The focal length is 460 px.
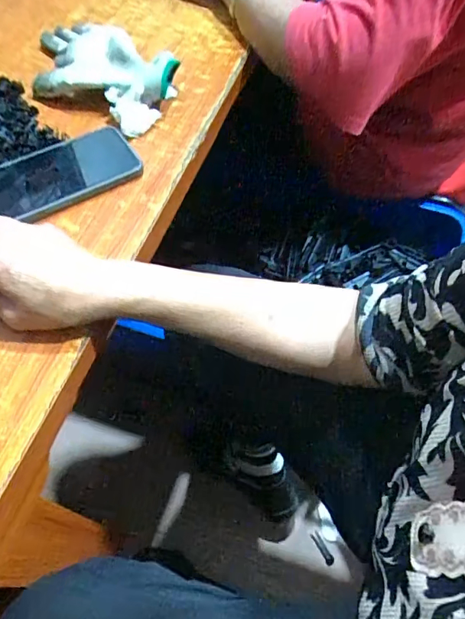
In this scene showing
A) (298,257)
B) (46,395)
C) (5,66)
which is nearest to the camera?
(46,395)

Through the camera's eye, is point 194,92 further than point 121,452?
No

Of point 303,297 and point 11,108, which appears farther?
point 11,108

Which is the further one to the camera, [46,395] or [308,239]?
[308,239]

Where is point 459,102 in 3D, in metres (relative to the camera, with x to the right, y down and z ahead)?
(0.325, -0.297, 0.661)

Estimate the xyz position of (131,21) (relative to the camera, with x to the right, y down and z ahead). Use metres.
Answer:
(-0.139, -0.400, 0.639)

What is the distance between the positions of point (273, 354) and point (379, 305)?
95 mm

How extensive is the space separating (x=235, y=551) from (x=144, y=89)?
76.7 centimetres

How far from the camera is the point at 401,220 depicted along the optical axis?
0.87 m

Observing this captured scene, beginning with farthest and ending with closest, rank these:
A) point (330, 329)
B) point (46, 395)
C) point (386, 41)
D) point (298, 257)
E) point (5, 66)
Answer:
point (298, 257) > point (5, 66) > point (386, 41) > point (330, 329) > point (46, 395)

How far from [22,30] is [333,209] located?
1.715 ft

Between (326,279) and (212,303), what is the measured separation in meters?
0.48

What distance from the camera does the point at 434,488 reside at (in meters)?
0.28

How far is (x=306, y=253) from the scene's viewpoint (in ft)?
2.70

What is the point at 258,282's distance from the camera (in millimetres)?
404

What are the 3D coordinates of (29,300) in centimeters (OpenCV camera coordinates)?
(-15.0, -0.6, 34.0)

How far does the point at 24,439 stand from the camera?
32.7cm

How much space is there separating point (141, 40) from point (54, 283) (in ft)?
1.51

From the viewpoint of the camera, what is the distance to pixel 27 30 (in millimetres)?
589

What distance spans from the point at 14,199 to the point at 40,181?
3.5cm

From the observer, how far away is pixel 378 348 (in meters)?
0.36

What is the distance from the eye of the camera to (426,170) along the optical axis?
80.2 centimetres

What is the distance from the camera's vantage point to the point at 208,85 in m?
0.54
